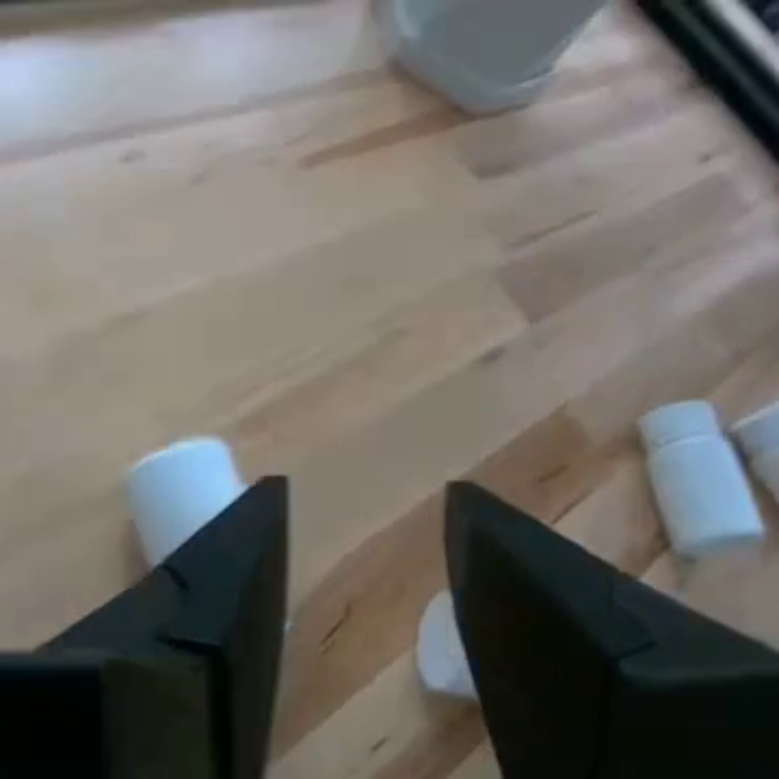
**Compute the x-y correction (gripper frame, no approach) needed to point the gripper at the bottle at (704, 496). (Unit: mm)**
176mm right and 103mm down

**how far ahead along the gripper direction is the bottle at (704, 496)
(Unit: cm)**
20.0cm

